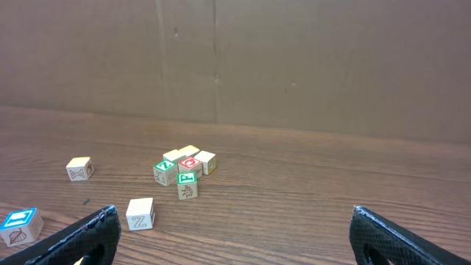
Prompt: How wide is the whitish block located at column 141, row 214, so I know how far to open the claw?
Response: Approx. 0.034 meters.

